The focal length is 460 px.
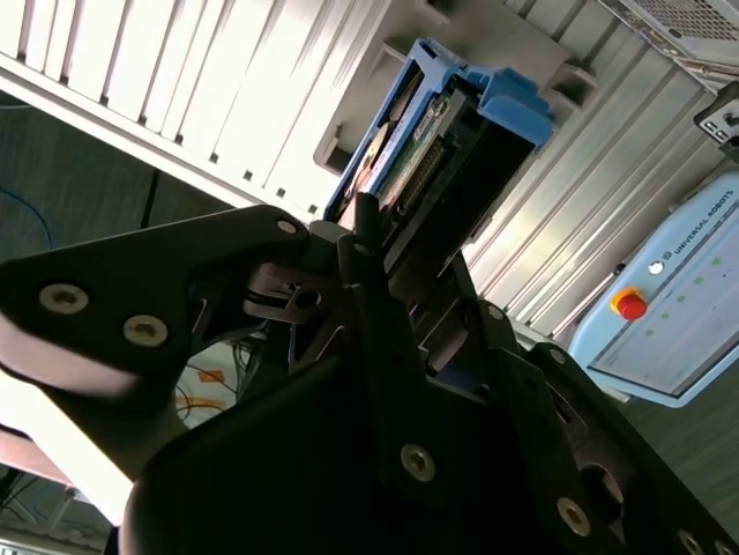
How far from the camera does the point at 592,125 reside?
0.47 metres

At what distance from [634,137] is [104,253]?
53.0 centimetres

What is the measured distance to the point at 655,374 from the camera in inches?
23.91

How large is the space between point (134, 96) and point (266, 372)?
3.050ft

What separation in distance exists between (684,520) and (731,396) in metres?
2.31

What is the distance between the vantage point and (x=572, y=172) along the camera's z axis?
1.626ft

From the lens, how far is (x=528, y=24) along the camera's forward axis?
416mm

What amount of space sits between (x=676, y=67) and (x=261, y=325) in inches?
20.05

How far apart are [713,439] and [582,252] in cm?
204.7

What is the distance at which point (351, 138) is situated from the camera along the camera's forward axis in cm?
47.1

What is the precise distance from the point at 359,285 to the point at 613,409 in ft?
0.22

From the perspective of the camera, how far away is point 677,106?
18.06 inches

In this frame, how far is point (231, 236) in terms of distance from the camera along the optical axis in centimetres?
9.9

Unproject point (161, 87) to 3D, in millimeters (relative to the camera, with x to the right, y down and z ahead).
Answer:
(-209, -189, 456)

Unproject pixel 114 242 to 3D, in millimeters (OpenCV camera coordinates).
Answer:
(-46, -6, 83)

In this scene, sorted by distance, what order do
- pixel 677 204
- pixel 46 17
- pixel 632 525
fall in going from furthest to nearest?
1. pixel 677 204
2. pixel 46 17
3. pixel 632 525

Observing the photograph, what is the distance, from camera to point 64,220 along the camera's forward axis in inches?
56.66

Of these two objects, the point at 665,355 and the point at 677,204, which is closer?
the point at 677,204

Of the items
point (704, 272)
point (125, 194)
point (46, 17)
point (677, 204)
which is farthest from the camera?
point (125, 194)

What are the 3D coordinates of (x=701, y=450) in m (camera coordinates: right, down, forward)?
(1.485, 0.782, 2.016)

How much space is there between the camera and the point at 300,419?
0.238 feet

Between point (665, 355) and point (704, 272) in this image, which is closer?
point (704, 272)

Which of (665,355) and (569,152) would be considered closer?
(569,152)
